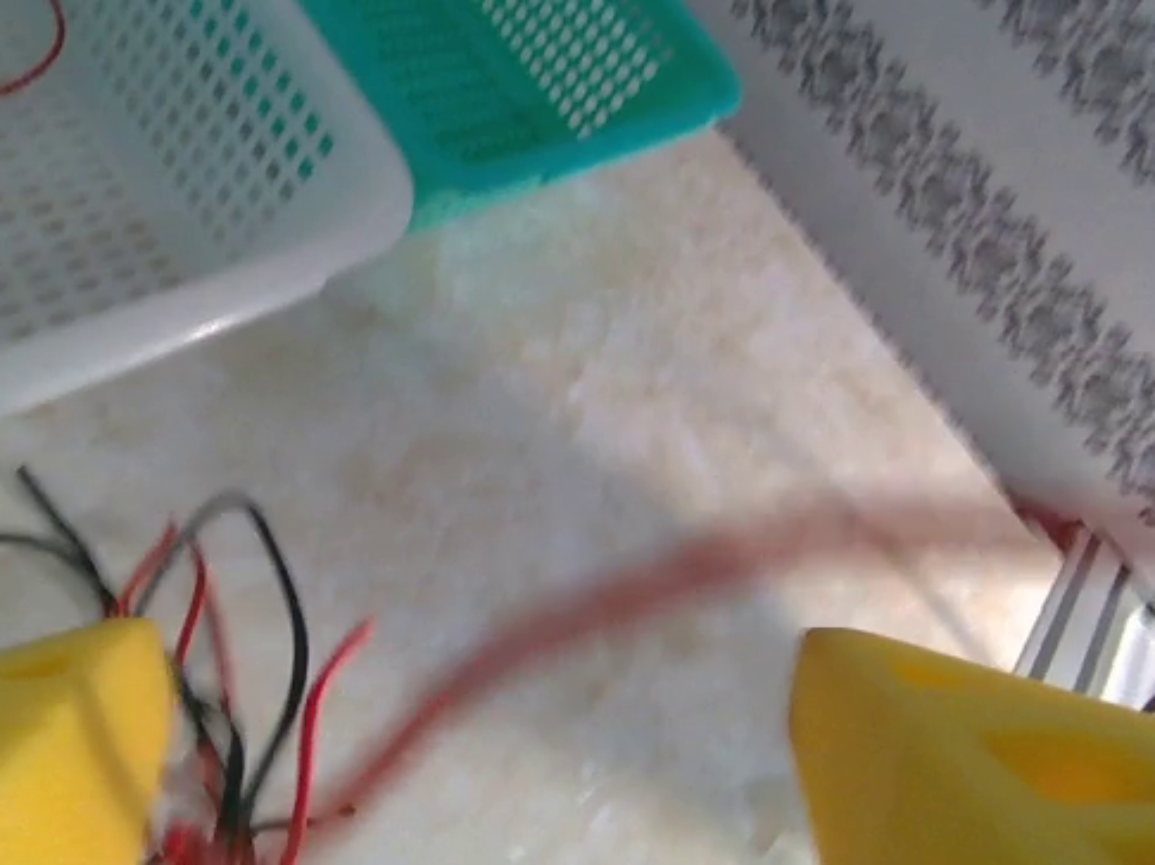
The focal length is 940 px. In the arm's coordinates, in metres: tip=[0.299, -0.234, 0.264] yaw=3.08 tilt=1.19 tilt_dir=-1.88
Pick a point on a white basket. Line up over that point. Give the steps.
White basket: pixel (179, 186)
Going straight down, the gripper lands: below the picture
Offset right in the picture ≈ -0.016 m
Offset up in the picture ≈ 0.262 m
Picture right, in the arm's axes = (cos(yaw), sin(yaw)) = (cos(3.08), sin(3.08)) = (-0.998, 0.062)
Picture up, in the arm's axes = (-sin(yaw), cos(yaw)) = (-0.062, -0.998)
Move = offset right × picture right + offset up × picture up = -0.016 × (-0.998, 0.062) + 0.262 × (-0.062, -0.998) = (0.000, -0.262) m
Target = tip + move = (0.299, -0.234) + (0.000, -0.262) = (0.299, -0.496) m
Distance to move = √(0.000² + (-0.262)²) = 0.262 m
Lined up to begin with (within 0.02 m)? 0.262 ≥ 0.02, so no
